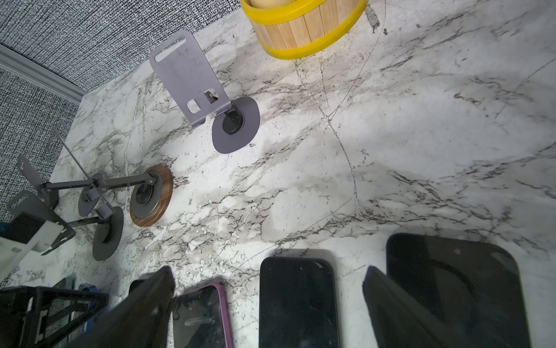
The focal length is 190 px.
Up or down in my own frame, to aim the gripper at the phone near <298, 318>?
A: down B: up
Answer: A
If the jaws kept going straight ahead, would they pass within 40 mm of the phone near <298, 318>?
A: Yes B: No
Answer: B
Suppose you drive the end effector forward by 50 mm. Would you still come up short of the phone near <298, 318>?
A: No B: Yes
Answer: A
